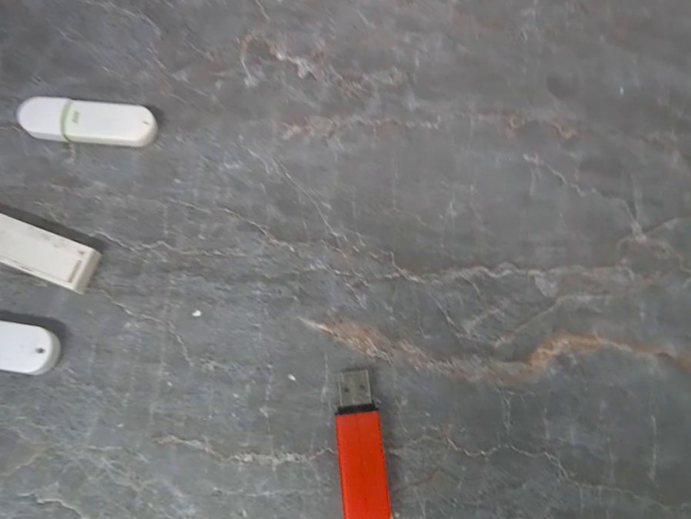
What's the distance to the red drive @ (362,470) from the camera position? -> Approximately 7.3 inches.
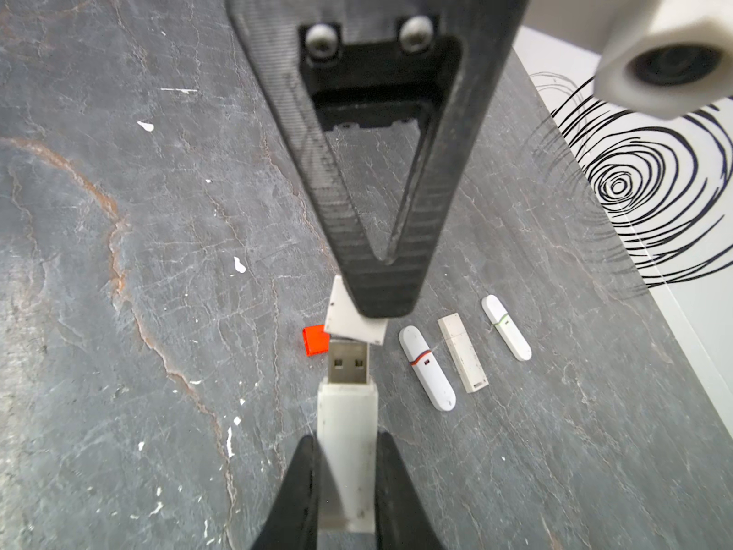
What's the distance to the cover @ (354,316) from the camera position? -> Approximately 3.5 inches.
